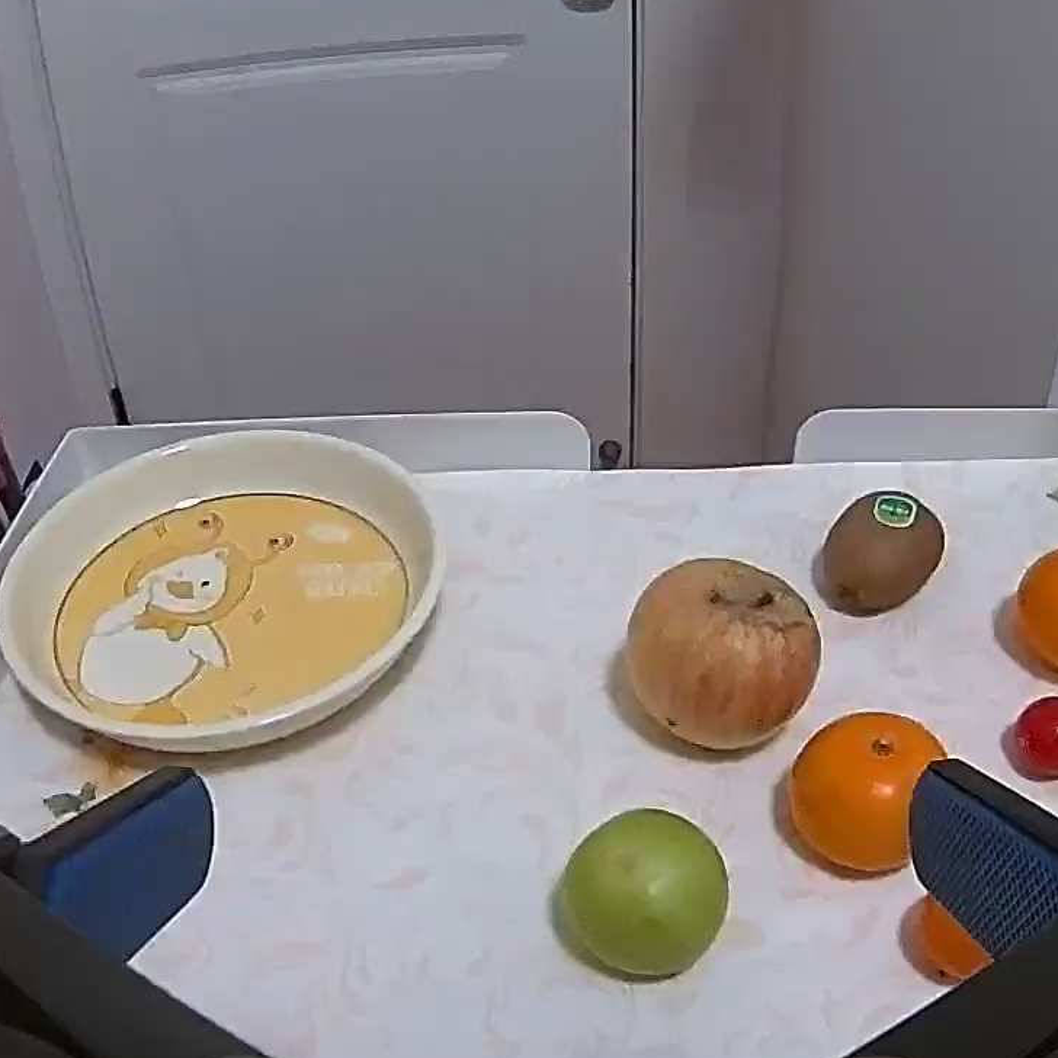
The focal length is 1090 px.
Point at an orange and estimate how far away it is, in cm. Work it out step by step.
Position in the image: (846, 795)
Edge pixels: (831, 863), (885, 714)
Apparent span = √((885 − 831)² + (863 − 714)²) = 158 px
Actual span ≈ 5.5 cm
Depth = focal length × actual span / apparent span = 1090 × 5.5 / 158 = 37.9 cm
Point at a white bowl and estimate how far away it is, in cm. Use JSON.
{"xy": [345, 474], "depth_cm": 51.5}
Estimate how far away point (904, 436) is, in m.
0.537
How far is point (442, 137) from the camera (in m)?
1.291
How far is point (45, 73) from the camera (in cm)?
120.4
